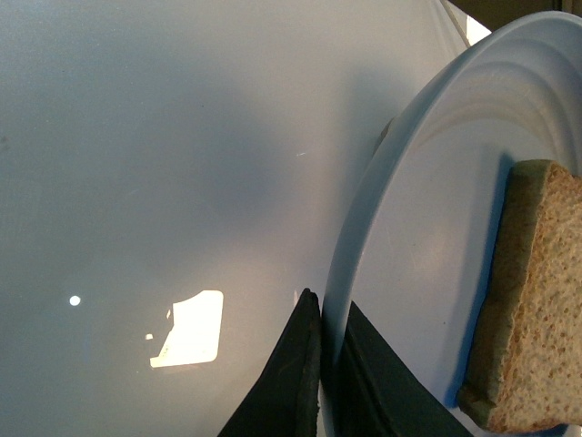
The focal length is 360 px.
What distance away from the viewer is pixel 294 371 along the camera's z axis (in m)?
0.069

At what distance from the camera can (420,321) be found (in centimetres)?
13.5

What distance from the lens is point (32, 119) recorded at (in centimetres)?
26.6

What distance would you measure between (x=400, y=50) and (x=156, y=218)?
36.6cm

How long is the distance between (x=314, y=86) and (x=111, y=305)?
0.299 meters

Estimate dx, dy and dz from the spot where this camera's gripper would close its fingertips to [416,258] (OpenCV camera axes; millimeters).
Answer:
(36, -9, 27)

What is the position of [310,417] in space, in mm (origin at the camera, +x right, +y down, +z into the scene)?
(3, 33, 61)

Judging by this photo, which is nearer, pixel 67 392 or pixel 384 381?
pixel 384 381

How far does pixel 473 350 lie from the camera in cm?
15.1

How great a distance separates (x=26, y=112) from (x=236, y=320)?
242mm

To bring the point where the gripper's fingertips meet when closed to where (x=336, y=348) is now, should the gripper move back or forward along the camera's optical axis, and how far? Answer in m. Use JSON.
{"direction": "back", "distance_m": 0.021}

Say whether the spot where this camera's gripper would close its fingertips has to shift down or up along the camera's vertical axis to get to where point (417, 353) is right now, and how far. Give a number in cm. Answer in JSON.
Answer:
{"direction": "down", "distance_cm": 2.8}

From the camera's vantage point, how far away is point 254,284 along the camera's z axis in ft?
1.189

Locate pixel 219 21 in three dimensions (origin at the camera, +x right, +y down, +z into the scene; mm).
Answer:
(-69, -196, 350)

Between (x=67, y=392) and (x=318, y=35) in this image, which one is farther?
(x=318, y=35)

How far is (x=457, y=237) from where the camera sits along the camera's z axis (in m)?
0.141

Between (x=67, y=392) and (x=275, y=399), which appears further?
(x=67, y=392)

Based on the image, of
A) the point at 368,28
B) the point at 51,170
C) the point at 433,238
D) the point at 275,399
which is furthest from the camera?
the point at 368,28

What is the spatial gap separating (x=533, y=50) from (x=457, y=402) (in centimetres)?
14.0

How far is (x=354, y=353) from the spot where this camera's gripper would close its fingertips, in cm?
2.8

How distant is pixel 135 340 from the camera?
0.992ft

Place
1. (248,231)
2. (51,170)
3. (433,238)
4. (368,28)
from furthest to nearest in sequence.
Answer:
(368,28) → (248,231) → (51,170) → (433,238)

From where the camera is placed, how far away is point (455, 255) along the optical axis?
0.141m

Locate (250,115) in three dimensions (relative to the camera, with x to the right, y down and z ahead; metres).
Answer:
(-0.040, -0.109, 0.364)

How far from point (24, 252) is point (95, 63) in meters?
0.158

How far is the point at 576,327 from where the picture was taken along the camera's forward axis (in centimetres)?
15.2

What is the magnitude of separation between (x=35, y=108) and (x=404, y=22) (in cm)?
42.6
